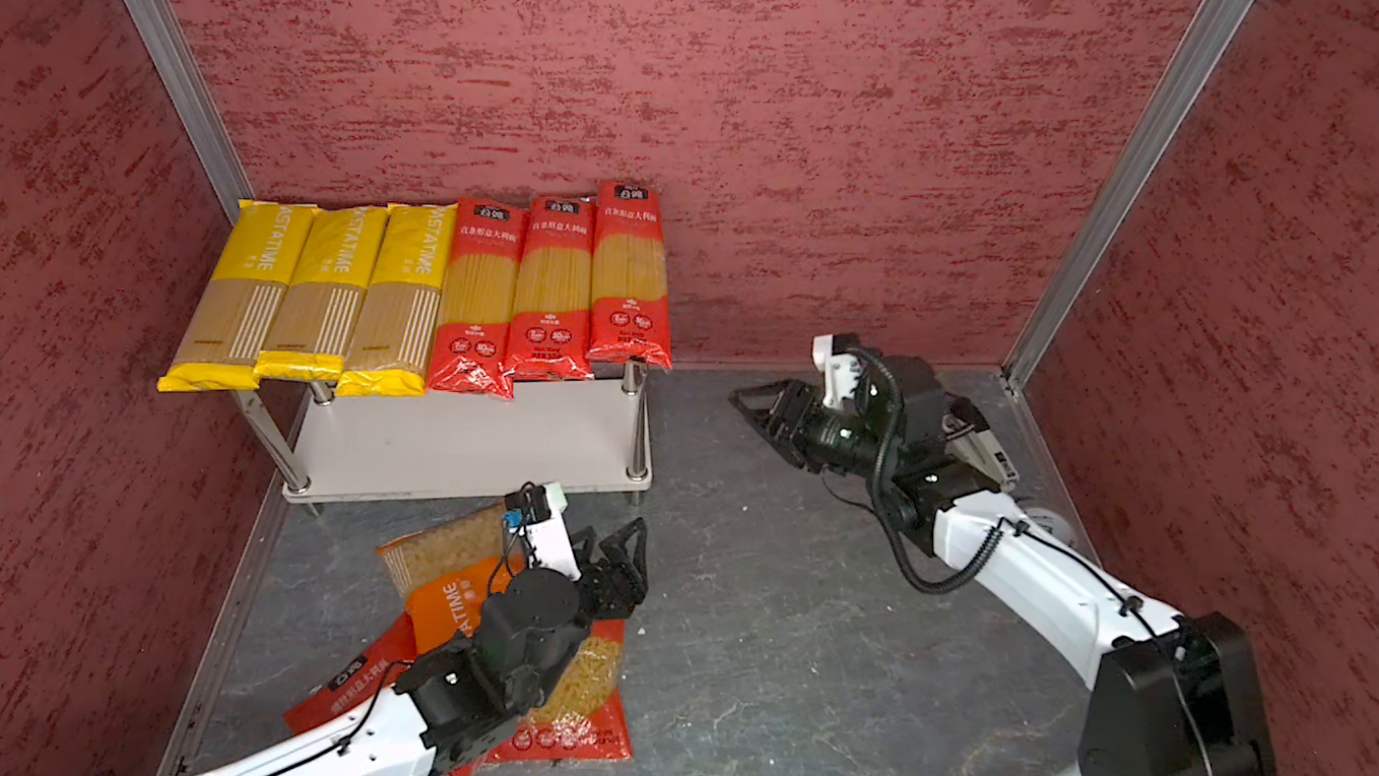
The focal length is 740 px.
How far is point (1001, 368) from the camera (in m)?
1.271
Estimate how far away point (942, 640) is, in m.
0.944
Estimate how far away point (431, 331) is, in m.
0.757
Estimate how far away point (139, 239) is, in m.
0.831
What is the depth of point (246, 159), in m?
0.987
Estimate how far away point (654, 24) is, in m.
0.838
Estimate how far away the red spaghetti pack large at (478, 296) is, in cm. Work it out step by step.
True size ≈ 7.8 cm
Endpoints: (441, 293), (514, 300)
Apparent size = √((514 − 441)² + (300 − 293)²) = 73 px
Depth = focal length × true size / apparent size = 740 × 7.8 / 73 = 79.1 cm
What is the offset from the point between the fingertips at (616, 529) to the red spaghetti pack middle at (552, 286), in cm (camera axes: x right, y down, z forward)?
-6.9, -25.7, 2.5
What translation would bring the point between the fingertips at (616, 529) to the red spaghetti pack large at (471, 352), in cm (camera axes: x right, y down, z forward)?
-14.4, -18.0, -3.0
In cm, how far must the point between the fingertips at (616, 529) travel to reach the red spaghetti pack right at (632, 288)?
25.8
